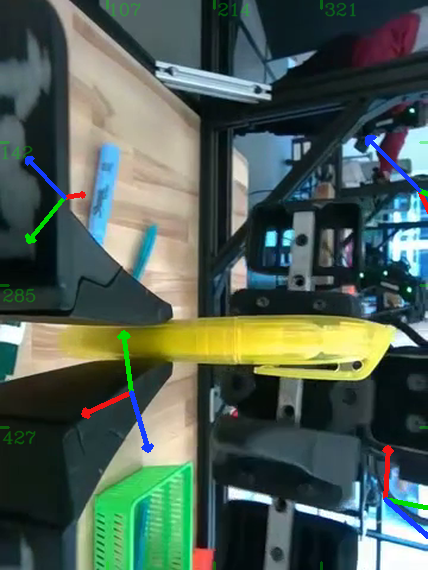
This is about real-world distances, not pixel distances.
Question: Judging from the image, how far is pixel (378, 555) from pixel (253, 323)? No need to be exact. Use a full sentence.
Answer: A straight line from pixel (378, 555) to pixel (253, 323) would be 5.21 m long.

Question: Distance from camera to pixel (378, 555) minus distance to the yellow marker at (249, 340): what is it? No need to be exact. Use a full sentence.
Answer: Seen from the camera, pixel (378, 555) lies further off than the yellow marker at (249, 340) by about 3.90 m.

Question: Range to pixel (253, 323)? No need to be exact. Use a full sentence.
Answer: The camera sees pixel (253, 323) at a depth of 0.10 m.

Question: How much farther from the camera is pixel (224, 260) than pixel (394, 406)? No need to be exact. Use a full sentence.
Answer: The camera's distance to pixel (224, 260) is greater than its distance to pixel (394, 406) by 0.38 m.

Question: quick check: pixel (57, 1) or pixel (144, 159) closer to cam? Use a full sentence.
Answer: When pixel (57, 1) and pixel (144, 159) are compared by distance to the camera, the closer is pixel (57, 1).

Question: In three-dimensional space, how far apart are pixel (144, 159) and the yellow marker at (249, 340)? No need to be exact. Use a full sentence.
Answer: Going straight from pixel (144, 159) to the yellow marker at (249, 340) covers 0.40 m.

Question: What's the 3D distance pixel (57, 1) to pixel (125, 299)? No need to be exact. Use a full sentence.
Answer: In the real scene, pixel (57, 1) and pixel (125, 299) are separated by 0.38 m, point to point.

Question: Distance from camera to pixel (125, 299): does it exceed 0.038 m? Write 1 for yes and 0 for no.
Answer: 1

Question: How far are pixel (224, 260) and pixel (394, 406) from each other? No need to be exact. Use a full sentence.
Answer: The real-world distance between pixel (224, 260) and pixel (394, 406) is approximately 0.40 m.

